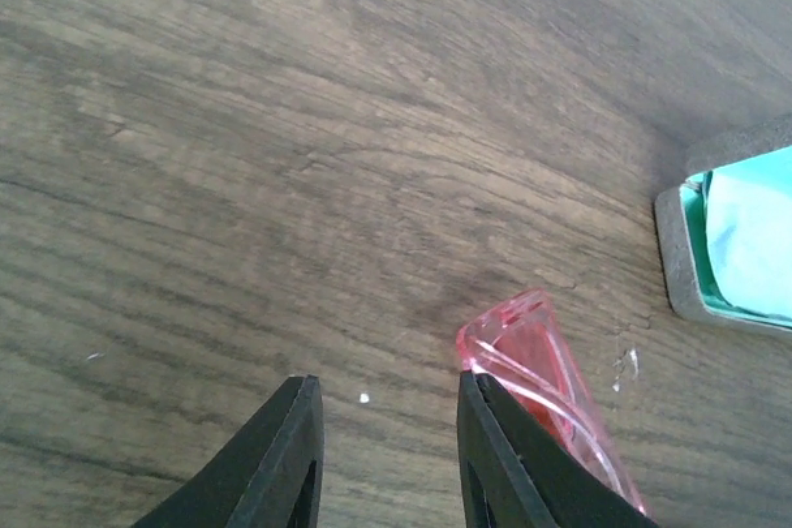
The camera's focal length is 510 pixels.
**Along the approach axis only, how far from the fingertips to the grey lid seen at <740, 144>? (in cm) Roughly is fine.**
Projected onto the approach axis, the distance from the fingertips to the grey lid seen at <740, 144> comes to 15 cm.

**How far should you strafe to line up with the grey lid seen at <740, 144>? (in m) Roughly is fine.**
Relative to the jaws, the side-to-side position of the grey lid seen at <740, 144> is 0.16 m to the right.

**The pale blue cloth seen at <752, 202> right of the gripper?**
yes

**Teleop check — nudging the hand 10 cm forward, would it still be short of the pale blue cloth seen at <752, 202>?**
yes

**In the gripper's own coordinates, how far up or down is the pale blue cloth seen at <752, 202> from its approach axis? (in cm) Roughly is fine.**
In the gripper frame, the vertical correction needed to align with the pale blue cloth seen at <752, 202> is 3 cm down.

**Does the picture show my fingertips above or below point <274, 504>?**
In the picture, the fingertips are above point <274, 504>.

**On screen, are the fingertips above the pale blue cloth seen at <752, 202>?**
No.

